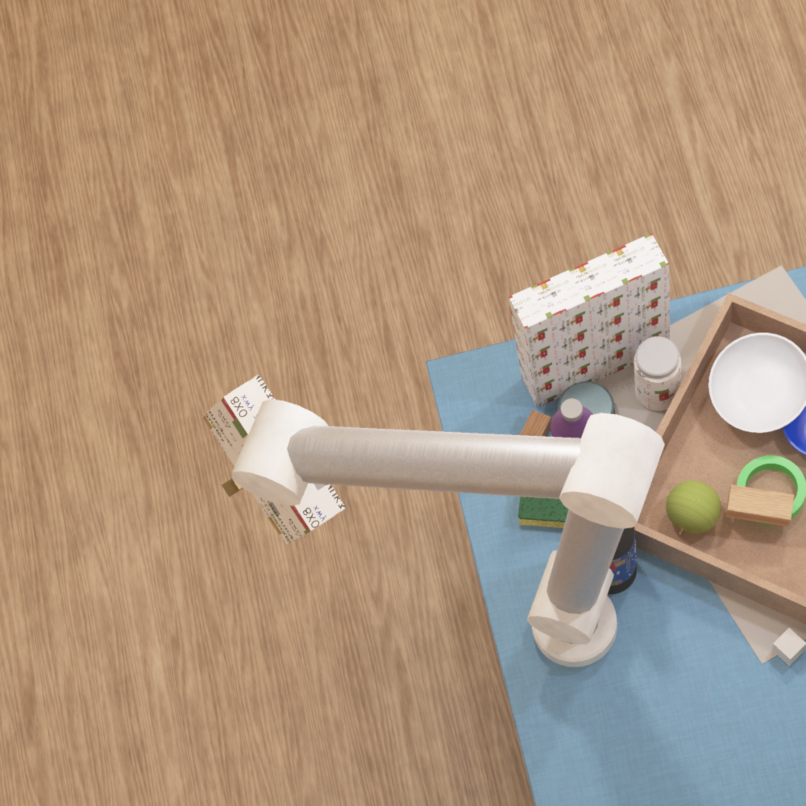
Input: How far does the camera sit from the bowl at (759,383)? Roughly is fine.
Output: About 312 cm
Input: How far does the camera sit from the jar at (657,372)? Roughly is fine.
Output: About 305 cm
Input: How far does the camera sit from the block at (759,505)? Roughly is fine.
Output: About 301 cm
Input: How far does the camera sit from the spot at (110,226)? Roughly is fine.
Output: About 421 cm
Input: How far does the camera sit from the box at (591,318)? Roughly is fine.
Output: About 300 cm
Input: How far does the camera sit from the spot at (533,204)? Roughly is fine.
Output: About 412 cm
